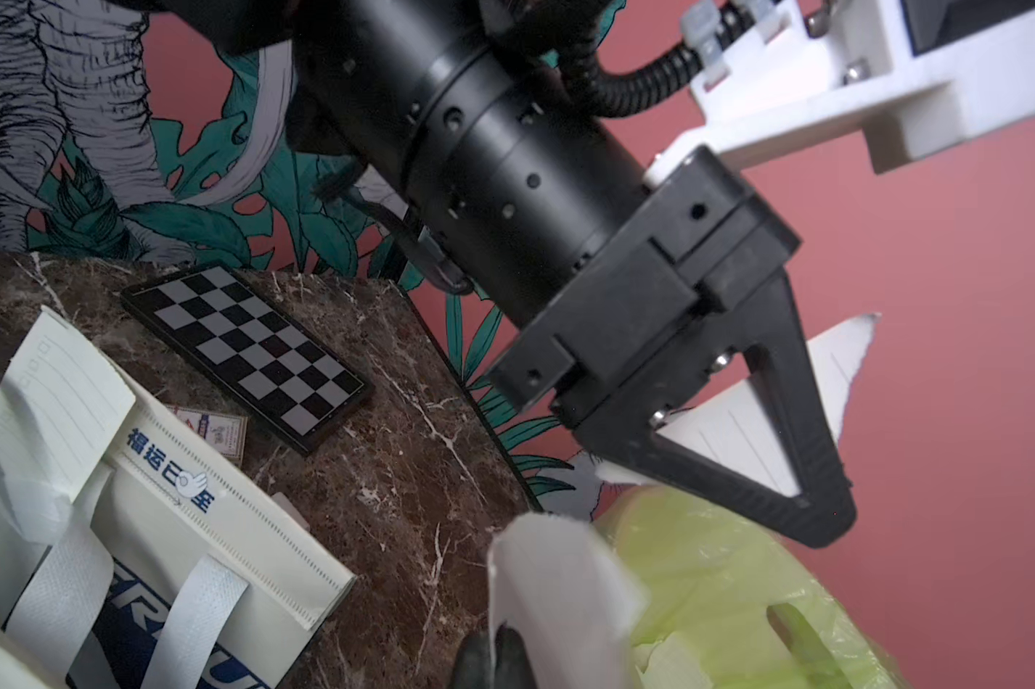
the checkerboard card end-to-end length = 27.6 cm
